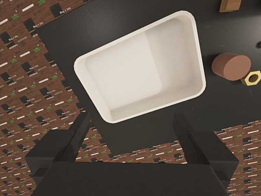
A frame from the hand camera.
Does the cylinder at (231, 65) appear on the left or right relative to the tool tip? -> Hmm, right.
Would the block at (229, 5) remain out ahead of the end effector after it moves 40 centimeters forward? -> No.
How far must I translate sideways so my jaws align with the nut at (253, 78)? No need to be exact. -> That's 34 centimeters to the right.
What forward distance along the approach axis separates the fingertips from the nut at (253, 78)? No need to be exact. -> The nut at (253, 78): 24 centimeters.
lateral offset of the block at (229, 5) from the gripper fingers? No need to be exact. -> 21 centimeters to the right.
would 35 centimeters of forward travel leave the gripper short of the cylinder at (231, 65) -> No.
